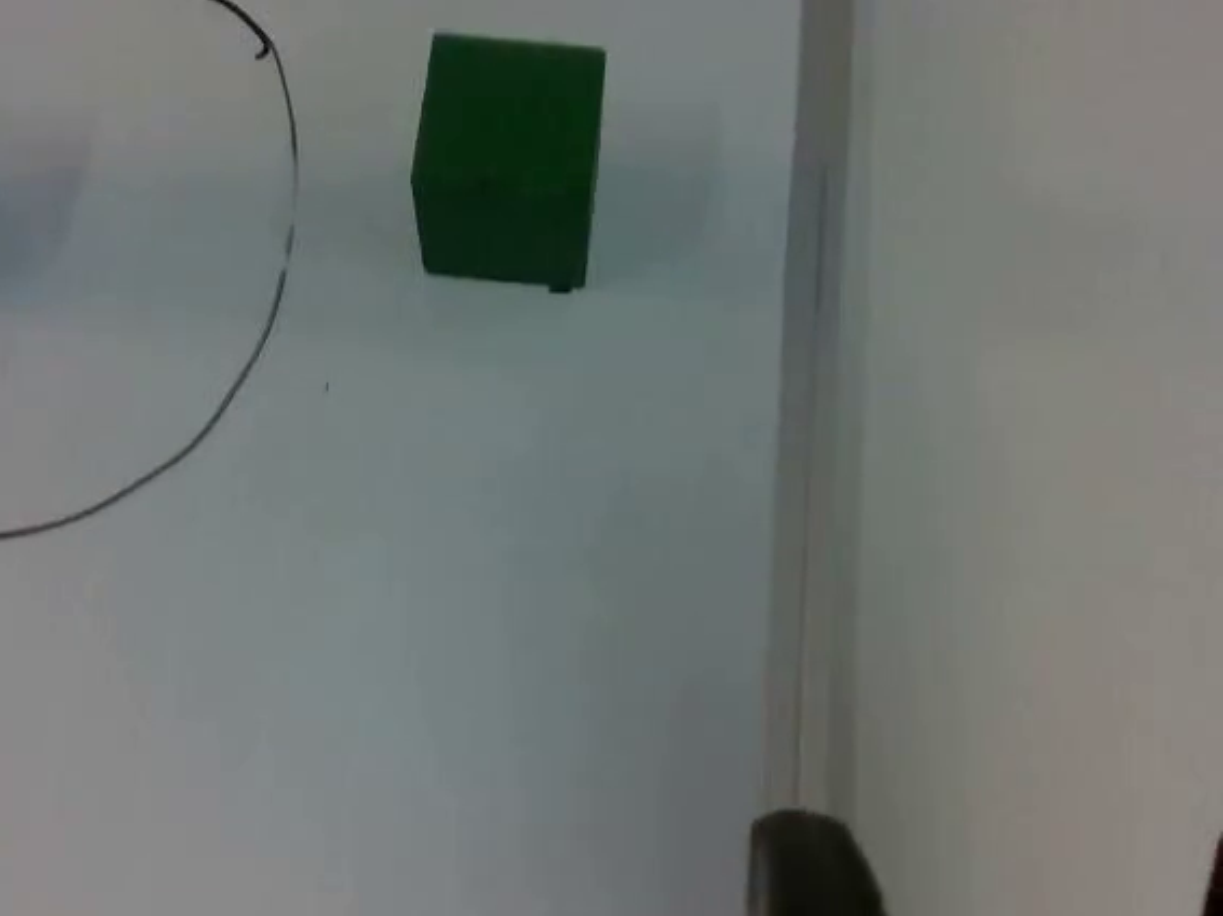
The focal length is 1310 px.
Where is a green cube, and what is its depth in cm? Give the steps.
Location: (504, 176)
Opposite edges: (493, 279), (519, 41)
Size in pixels = sqrt((519 - 493)^2 + (279 - 41)^2) = 239 px
Real size: about 6.8 cm
Distance = focal length * real size / size in pixels = 1310 * 6.8 / 239 = 37.3 cm
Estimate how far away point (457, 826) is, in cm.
34.8
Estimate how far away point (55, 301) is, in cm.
40.6
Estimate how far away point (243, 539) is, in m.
0.378
